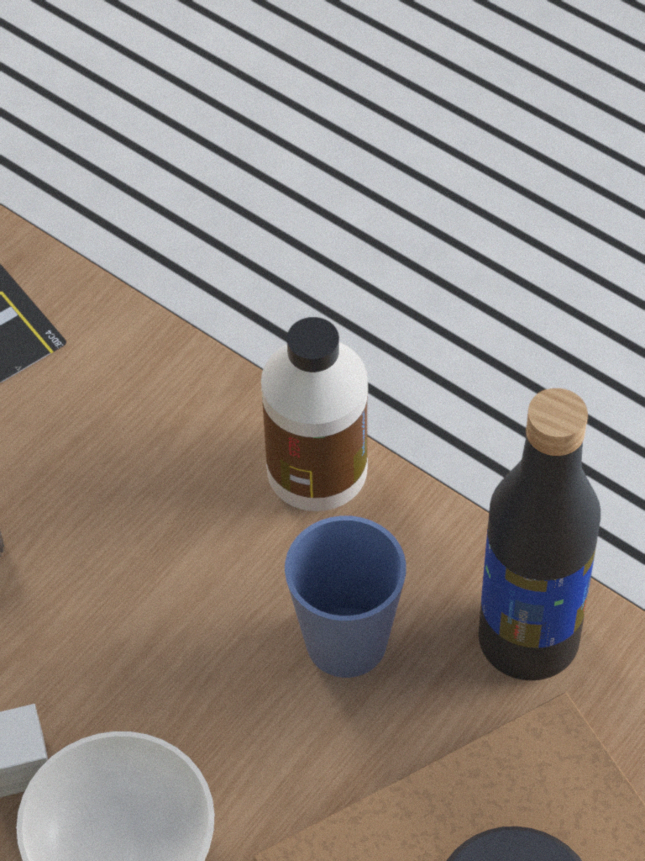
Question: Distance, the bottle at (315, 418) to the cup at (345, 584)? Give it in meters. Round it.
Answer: They're about 0.1 m apart.

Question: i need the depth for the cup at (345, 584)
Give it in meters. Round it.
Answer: Roughly 1.3 m.

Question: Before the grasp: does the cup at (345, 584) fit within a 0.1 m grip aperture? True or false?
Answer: True

